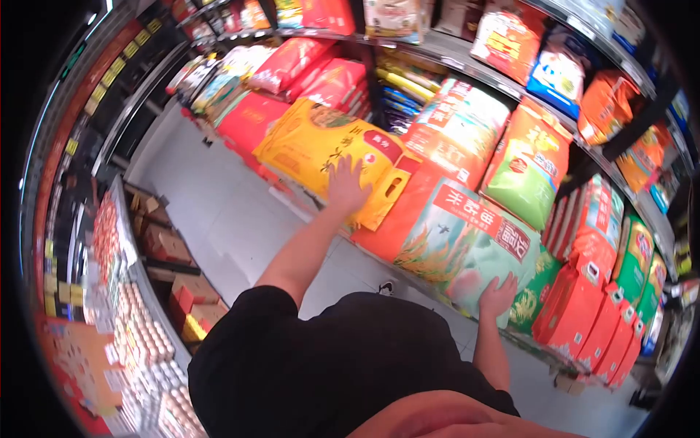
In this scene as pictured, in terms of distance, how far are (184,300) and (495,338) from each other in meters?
2.064

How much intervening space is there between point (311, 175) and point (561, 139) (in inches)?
39.43

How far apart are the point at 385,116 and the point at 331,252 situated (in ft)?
3.931

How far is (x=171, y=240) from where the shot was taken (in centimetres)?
175.2

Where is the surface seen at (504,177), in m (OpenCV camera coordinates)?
(0.480, -0.147, 0.643)

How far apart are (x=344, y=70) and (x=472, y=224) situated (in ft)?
4.159

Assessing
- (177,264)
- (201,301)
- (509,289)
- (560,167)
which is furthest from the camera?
(177,264)

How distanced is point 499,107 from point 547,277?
33.22 inches

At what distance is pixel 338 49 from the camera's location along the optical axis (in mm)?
1370

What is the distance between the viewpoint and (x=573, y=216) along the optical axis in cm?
78.9

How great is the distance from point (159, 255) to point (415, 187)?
7.570ft

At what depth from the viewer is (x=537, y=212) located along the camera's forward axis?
61.0 centimetres

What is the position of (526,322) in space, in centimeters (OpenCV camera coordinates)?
(72.3, 44.8, 72.1)

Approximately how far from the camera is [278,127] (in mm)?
714

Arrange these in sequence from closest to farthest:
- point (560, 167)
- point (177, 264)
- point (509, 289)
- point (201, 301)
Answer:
point (509, 289), point (560, 167), point (201, 301), point (177, 264)

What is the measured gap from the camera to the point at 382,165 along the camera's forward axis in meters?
0.654

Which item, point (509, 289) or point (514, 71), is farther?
point (514, 71)

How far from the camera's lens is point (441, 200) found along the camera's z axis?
0.674m

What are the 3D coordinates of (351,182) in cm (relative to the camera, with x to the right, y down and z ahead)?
(-3.2, -10.7, 61.8)

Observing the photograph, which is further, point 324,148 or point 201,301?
point 201,301

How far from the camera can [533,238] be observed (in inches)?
24.69

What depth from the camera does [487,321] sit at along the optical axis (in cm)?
50.1

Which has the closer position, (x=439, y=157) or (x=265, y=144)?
(x=265, y=144)
